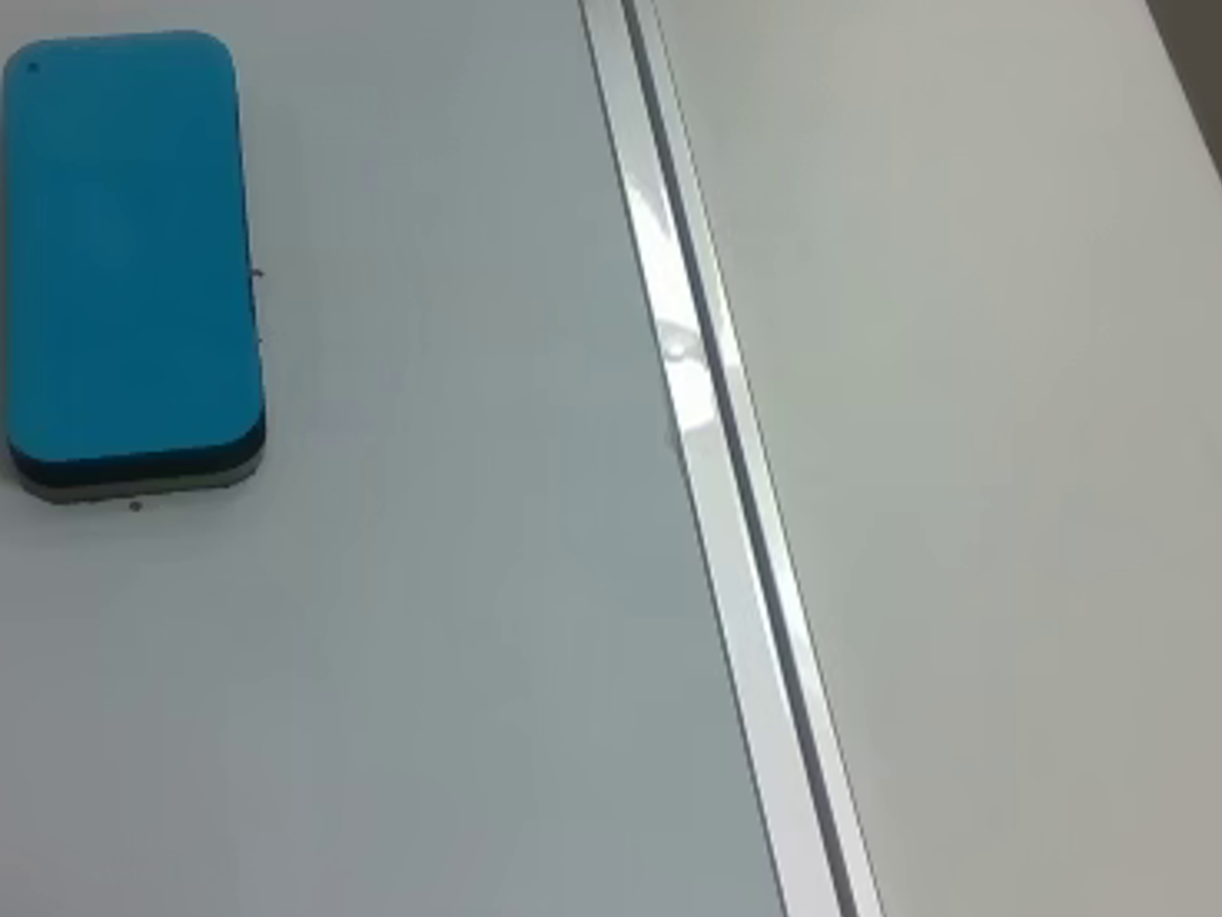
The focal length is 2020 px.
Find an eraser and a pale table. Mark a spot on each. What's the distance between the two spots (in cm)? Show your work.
Eraser: at (131, 250), depth ≈ 42.8 cm
Pale table: at (1024, 284), depth ≈ 46.9 cm
Offset in the image plane ≈ 19.9 cm
Depth offset = 46.9 - 42.8 = 4.1 cm
Straight-line distance = sqrt(offset in the image plane^2 + depth offset^2) = sqrt(19.9^2 + 4.1^2) = 20.3 cm
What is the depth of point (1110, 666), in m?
0.41
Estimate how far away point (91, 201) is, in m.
0.43
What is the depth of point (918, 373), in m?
0.45
